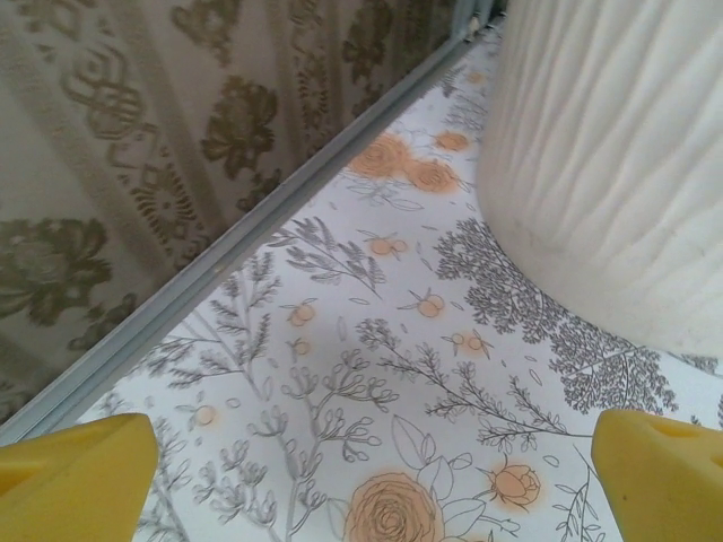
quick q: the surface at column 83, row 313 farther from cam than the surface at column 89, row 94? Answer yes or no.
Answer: Yes.
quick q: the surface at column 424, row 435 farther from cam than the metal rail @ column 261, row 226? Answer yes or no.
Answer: No.
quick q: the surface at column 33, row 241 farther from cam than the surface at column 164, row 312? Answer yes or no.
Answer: No.
